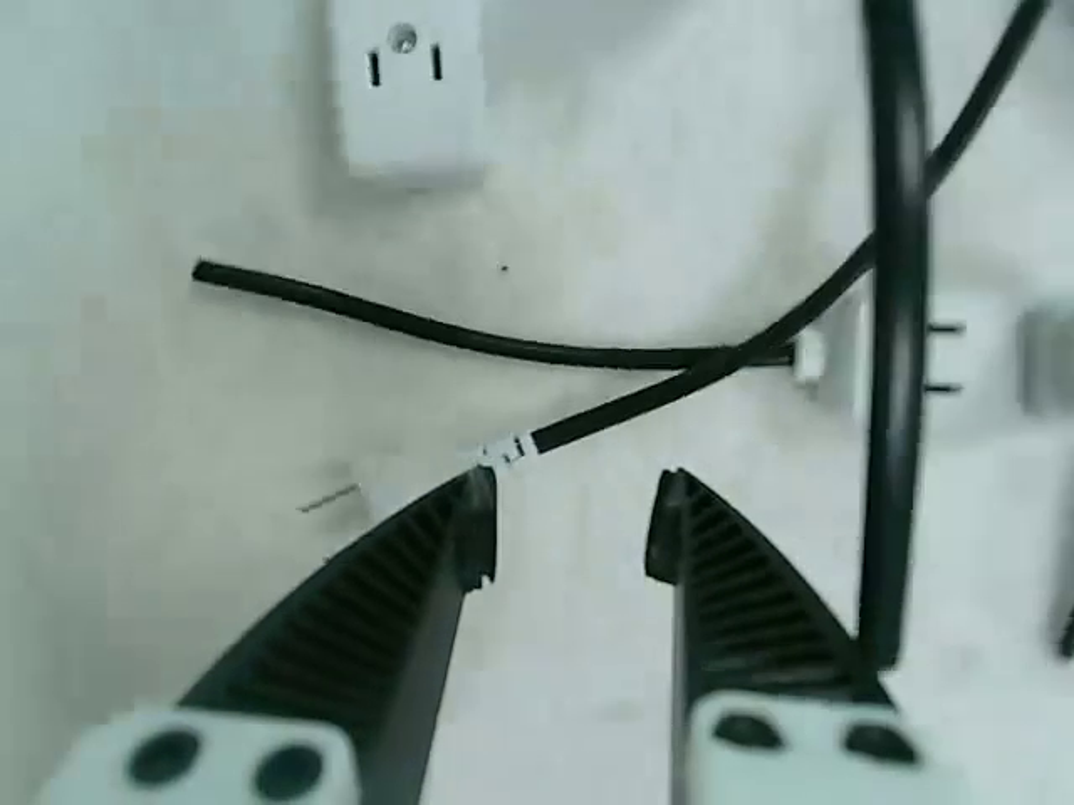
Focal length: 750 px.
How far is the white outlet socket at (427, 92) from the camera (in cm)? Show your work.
True size ≈ 2.9 cm
Edge pixels: (334, 92), (484, 92)
Size in the image = 484 − 334 = 150 px
Distance = focal length × true size / size in the image = 750 × 2.9 / 150 = 14.5 cm
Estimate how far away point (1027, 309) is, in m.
0.143
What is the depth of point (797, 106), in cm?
16.3
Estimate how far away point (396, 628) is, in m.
0.096
